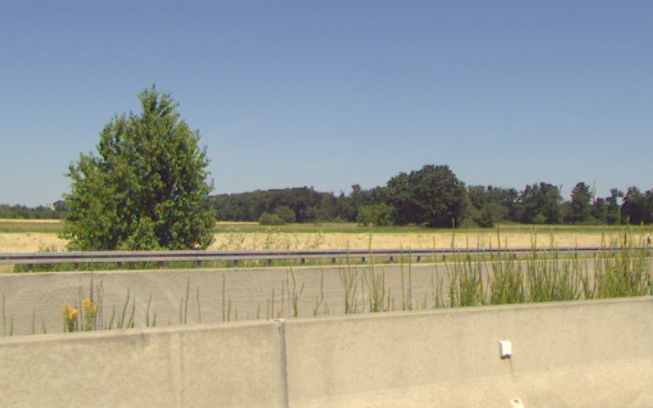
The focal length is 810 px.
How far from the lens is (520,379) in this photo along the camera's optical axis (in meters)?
5.49

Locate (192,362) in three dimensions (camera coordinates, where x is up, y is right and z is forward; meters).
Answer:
(-0.78, -0.69, 4.08)

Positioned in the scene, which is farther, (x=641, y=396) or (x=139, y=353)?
(x=641, y=396)

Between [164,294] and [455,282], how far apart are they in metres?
2.94

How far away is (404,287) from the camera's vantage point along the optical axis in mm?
7972

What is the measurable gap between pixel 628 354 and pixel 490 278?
2.53 m

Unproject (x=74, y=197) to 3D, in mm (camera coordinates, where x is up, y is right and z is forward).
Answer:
(210, -9369, 29279)

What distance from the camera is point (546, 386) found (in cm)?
563

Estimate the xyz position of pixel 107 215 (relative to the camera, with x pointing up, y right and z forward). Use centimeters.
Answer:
(-37, -766, 2768)

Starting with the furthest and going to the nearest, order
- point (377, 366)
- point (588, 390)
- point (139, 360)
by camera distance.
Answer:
point (588, 390) → point (377, 366) → point (139, 360)

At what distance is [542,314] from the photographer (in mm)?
5709

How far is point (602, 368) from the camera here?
6062mm

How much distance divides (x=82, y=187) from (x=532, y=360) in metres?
24.1

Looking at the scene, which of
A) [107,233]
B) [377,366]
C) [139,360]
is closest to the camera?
[139,360]

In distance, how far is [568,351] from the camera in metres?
5.85

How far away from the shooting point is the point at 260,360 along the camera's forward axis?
4341mm

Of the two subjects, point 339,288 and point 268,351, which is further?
point 339,288

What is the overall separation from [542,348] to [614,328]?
0.83 metres

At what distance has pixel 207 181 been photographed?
99.5 feet

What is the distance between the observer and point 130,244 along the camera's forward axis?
24.0m

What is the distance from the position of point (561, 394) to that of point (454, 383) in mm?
882

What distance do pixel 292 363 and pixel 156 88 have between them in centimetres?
2593

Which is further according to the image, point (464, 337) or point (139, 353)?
point (464, 337)
